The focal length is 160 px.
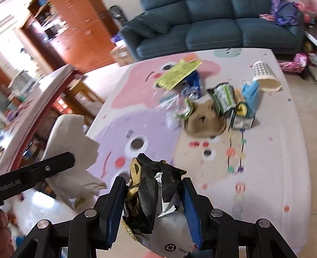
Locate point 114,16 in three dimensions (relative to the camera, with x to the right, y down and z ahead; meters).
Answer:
(-0.712, -1.944, 2.226)

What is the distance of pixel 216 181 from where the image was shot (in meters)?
0.30

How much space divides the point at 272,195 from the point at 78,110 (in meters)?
1.82

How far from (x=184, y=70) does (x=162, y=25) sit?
1630mm

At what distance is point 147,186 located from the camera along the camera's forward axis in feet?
0.35

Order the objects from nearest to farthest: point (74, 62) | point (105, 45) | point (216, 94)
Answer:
point (216, 94), point (105, 45), point (74, 62)

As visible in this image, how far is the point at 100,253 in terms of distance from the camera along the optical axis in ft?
0.93

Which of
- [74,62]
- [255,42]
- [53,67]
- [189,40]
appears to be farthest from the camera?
[53,67]

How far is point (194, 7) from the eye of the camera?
1704mm

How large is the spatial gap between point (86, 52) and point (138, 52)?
5.038ft

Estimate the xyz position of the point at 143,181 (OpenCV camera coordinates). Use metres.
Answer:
(-0.010, 0.036, 0.109)

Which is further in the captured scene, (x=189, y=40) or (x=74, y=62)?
(x=74, y=62)

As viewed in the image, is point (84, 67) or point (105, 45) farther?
point (84, 67)

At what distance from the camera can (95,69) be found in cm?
300.6

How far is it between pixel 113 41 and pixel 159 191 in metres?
2.77

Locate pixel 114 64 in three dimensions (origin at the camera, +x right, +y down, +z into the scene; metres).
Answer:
(-0.780, -1.180, 2.728)

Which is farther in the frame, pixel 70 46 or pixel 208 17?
pixel 70 46

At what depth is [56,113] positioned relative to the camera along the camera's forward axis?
5.929ft

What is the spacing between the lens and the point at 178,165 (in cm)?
35.5

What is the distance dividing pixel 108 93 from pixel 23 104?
1141 millimetres

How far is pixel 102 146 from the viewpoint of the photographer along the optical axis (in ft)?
1.59

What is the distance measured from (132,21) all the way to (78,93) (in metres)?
1.08

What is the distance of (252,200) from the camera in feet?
0.82
